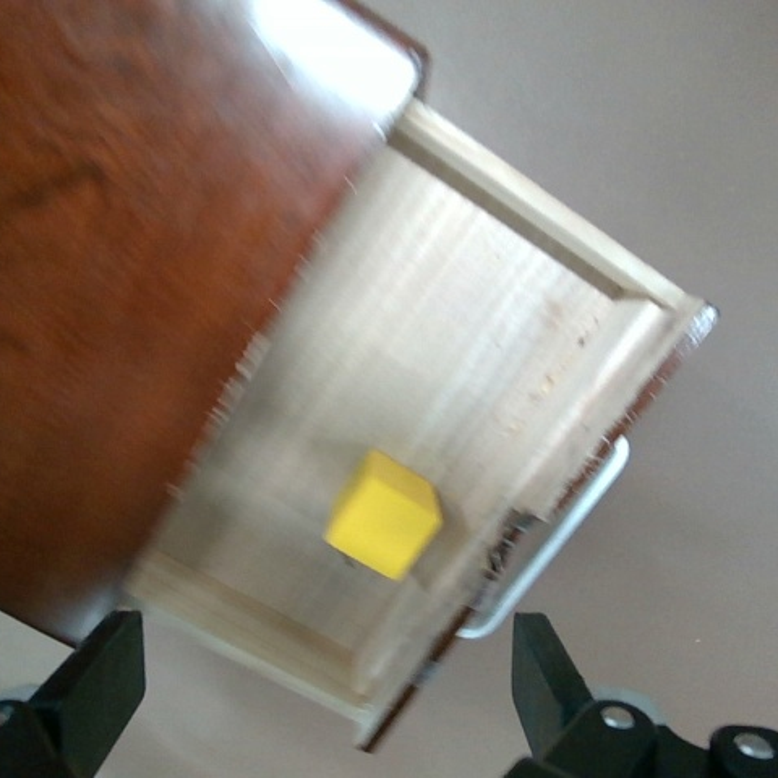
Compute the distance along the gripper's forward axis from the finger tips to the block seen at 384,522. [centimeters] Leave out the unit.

19.3

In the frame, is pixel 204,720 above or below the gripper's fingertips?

below

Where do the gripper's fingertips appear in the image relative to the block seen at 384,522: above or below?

below

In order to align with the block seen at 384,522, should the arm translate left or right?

right

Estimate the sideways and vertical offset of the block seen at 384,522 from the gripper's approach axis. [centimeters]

right by 1.9, then down by 2.7

